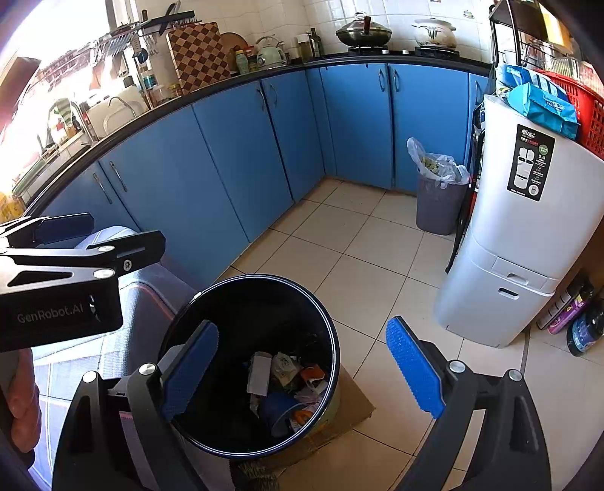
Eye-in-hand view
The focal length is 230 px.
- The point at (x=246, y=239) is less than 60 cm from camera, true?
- no
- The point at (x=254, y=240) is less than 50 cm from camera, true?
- no
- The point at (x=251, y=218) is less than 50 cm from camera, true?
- no
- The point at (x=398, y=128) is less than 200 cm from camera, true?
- yes
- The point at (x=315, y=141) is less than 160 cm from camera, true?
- yes
